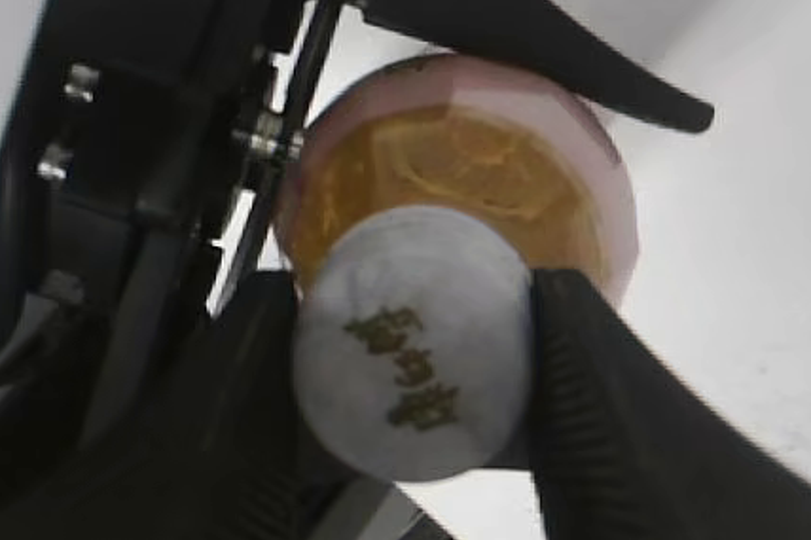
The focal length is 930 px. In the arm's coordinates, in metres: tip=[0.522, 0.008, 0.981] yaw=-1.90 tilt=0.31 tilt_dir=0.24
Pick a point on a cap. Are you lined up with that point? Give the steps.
Cap: at (414, 342)
Going straight down, the gripper lands at: (418, 338)
Gap right in the picture ≈ 0.002 m
Gap up in the picture ≈ 0.006 m
Picture right, in the arm's axes = (cos(yaw), sin(yaw)) = (cos(-1.90), sin(-1.90)) = (-0.323, -0.946)
Picture up, in the arm's axes = (-sin(yaw), cos(yaw)) = (0.946, -0.323)
Move = gap right · picture right + gap up · picture up = 0.002 · (-0.323, -0.946) + 0.006 · (0.946, -0.323) = (0.005, -0.004) m
Goal = tip + move = (0.522, 0.008) + (0.005, -0.004) = (0.527, 0.004) m
Distance to move = √(0.005² + (-0.004)²) = 0.006 m
Lined up (within 0.02 m)? 0.006 < 0.02, so yes
